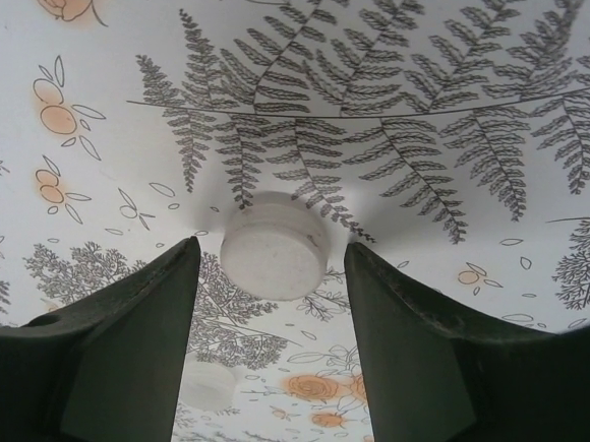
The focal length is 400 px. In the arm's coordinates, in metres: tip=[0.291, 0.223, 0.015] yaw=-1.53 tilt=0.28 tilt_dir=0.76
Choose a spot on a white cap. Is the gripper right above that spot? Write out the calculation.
White cap: pixel (274, 249)
Spot straight below the gripper: (270, 247)
Error right in the picture ≈ 0.003 m
Error up in the picture ≈ 0.007 m
Picture right, in the arm's axes = (cos(yaw), sin(yaw)) = (cos(-1.53), sin(-1.53)) = (0.041, -0.999)
Picture up, in the arm's axes = (-sin(yaw), cos(yaw)) = (0.999, 0.041)
Move = error right · picture right + error up · picture up = 0.003 · (0.041, -0.999) + 0.007 · (0.999, 0.041) = (0.007, -0.003) m
Goal = tip + move = (0.291, 0.223) + (0.007, -0.003) = (0.298, 0.220) m
Distance to move = √(0.007² + (-0.003)²) = 0.008 m
Lined up (within 0.02 m)? 0.008 < 0.02, so yes
